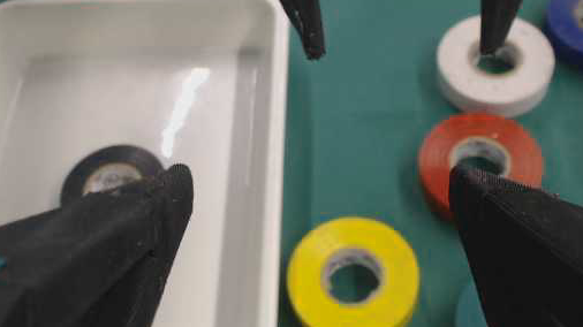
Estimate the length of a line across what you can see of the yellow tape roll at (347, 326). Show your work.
Physical span ≈ 7.3 cm
Edges: (288, 284), (418, 284)
Span in pixels = 418 - 288 = 130 px
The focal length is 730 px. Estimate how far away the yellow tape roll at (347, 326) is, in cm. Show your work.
Depth = focal length · physical span / span in pixels = 730 · 7.3 / 130 = 41.0 cm
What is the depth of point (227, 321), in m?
0.42
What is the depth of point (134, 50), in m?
0.54
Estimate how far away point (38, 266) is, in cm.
9.8
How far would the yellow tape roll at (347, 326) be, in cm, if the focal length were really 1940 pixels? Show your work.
Depth = focal length · physical span / span in pixels = 1940 · 7.3 / 130 = 108.9 cm
